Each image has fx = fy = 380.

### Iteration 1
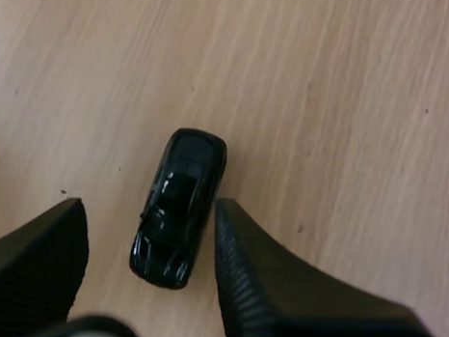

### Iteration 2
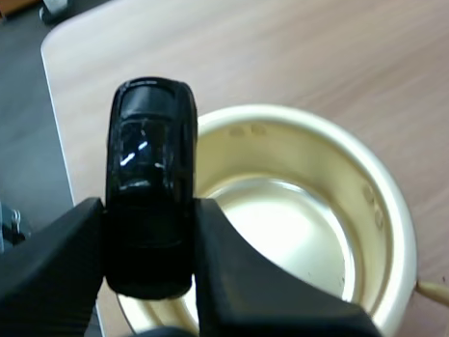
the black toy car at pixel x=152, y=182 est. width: 26 mm
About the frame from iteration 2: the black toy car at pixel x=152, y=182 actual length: 68 mm
